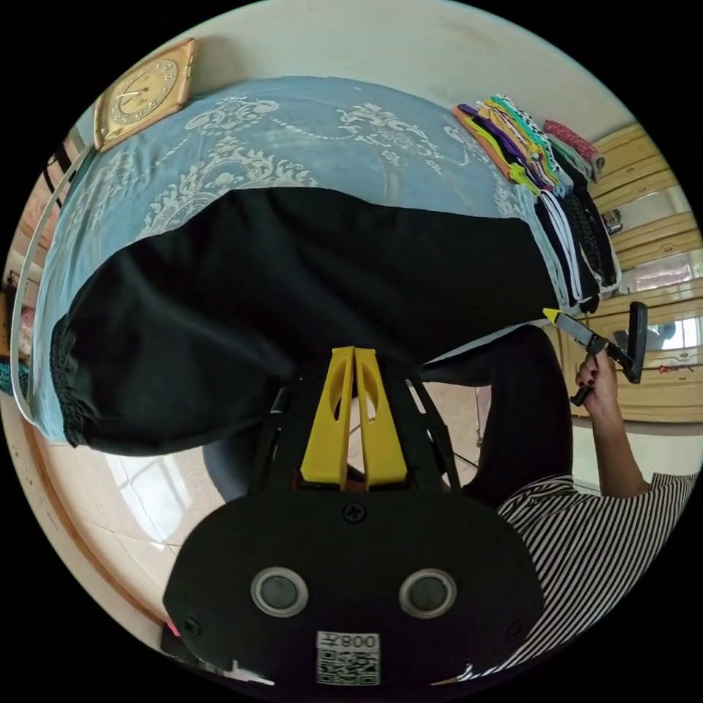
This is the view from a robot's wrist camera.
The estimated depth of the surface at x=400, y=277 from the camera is 0.295 meters.
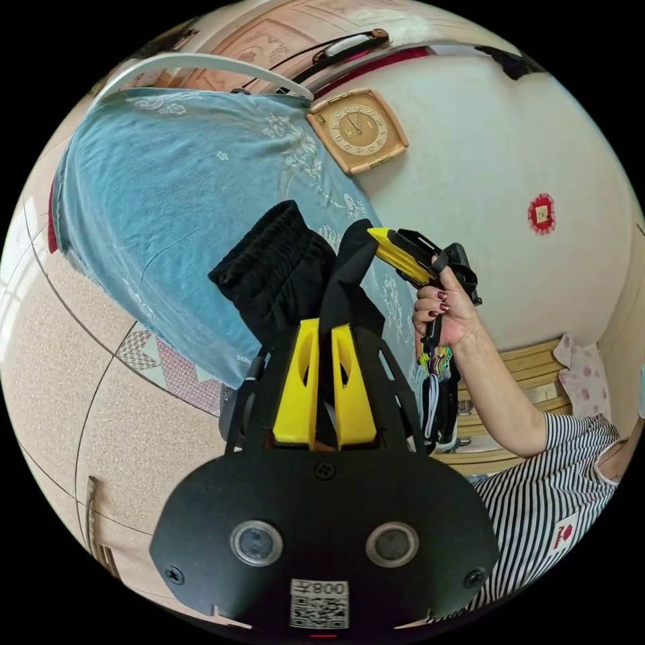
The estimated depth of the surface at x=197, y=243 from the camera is 0.206 meters.
